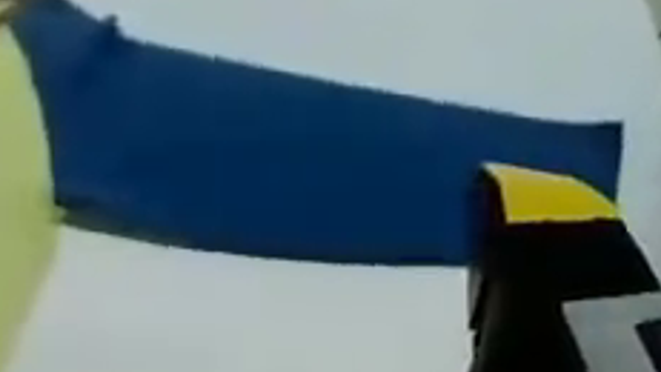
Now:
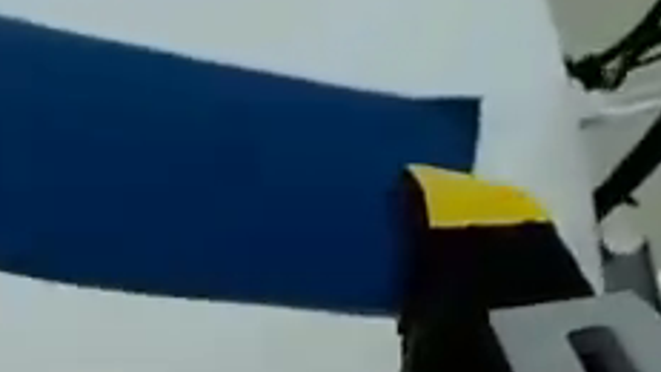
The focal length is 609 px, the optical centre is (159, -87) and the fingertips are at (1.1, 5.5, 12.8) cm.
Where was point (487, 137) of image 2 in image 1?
[623, 149]
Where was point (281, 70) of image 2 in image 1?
[464, 102]
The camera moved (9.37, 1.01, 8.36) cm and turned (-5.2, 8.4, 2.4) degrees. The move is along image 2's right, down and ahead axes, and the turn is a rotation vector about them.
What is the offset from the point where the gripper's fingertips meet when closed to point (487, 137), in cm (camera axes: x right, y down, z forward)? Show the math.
In image 1: (623, 149)
Lens distortion: too large to triangulate
Depth by eye ~ 19.5 cm
Right of the camera ~ 12.4 cm
Down from the camera ~ 8.5 cm
From the fingertips = (right, down, depth) - fingertips = (12.4, 8.5, 19.5) - (1.1, 5.5, 12.8) = (11.3, 3.0, 6.7) cm
Would the fingertips close on that exact spot? no
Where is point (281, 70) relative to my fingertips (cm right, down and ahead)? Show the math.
In image 1: (464, 102)
Lens distortion: too large to triangulate
Depth by eye ~ 24.3 cm
Right of the camera ~ 5.1 cm
Down from the camera ~ 6.5 cm
From the fingertips = (right, down, depth) - fingertips = (5.1, 6.5, 24.3) - (1.1, 5.5, 12.8) = (4.0, 1.0, 11.5) cm
Would the fingertips close on that exact spot? no
